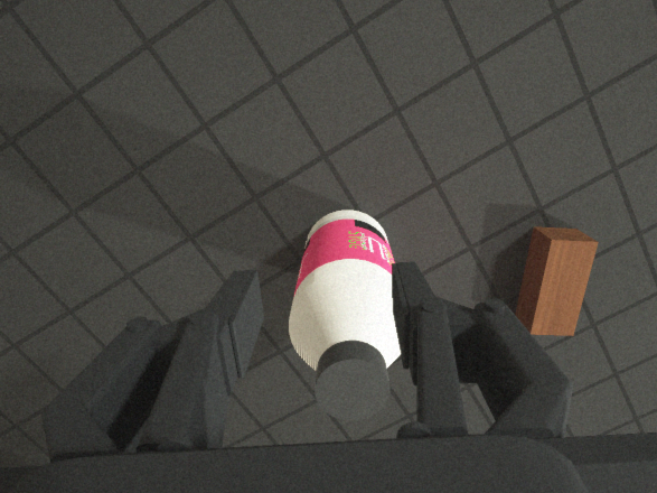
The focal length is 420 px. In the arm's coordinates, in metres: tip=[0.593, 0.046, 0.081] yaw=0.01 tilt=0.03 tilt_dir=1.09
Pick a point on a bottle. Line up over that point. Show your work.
Bottle: at (346, 314)
Where the gripper would land: (334, 180)
Offset right in the image ≈ 0.005 m
Offset up in the image ≈ -0.033 m
Image right, in the arm's axes = (cos(yaw), sin(yaw)) = (cos(0.01), sin(0.01)) = (1.000, 0.010)
Image up, in the arm's axes = (-sin(yaw), cos(yaw)) = (-0.010, 1.000)
Move = offset right × image right + offset up × image up = 0.005 × (1.000, 0.010) + (-0.033) × (-0.010, 1.000) = (0.005, -0.033) m
New position = tip + move = (0.593, 0.046) + (0.005, -0.033) = (0.598, 0.013) m
Distance to move = √(0.005² + (-0.033)²) = 0.033 m
Lined up to begin with (within 0.02 m)? 0.033 ≥ 0.02, so no
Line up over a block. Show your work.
Block: at (555, 280)
Where the gripper would land: (334, 180)
Offset right in the image ≈ 0.151 m
Offset up in the image ≈ -0.074 m
Image right, in the arm's axes = (cos(yaw), sin(yaw)) = (cos(0.01), sin(0.01)) = (1.000, 0.010)
Image up, in the arm's axes = (-sin(yaw), cos(yaw)) = (-0.010, 1.000)
Move = offset right × image right + offset up × image up = 0.151 × (1.000, 0.010) + (-0.074) × (-0.010, 1.000) = (0.152, -0.072) m
New position = tip + move = (0.593, 0.046) + (0.152, -0.072) = (0.745, -0.026) m
Distance to move = √(0.152² + (-0.072)²) = 0.168 m
Lined up to begin with (within 0.02 m)? 0.168 ≥ 0.02, so no
